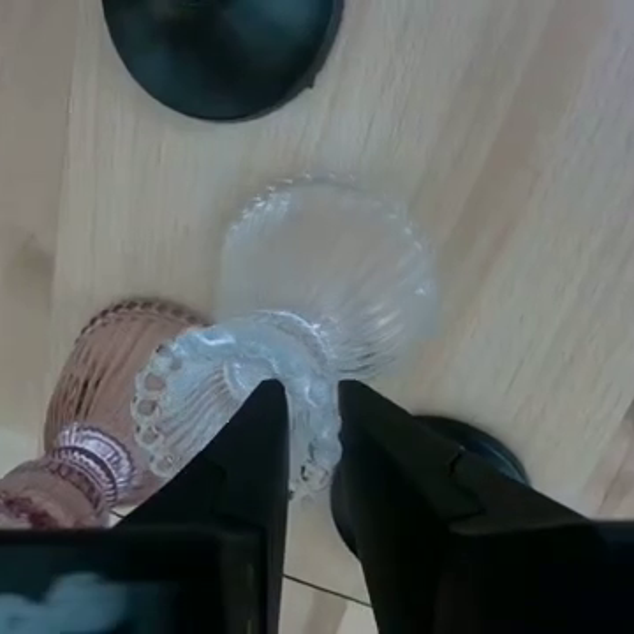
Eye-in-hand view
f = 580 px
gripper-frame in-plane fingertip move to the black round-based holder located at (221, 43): left: 22 mm, then up: 71 mm
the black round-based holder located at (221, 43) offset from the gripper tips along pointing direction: 73 mm
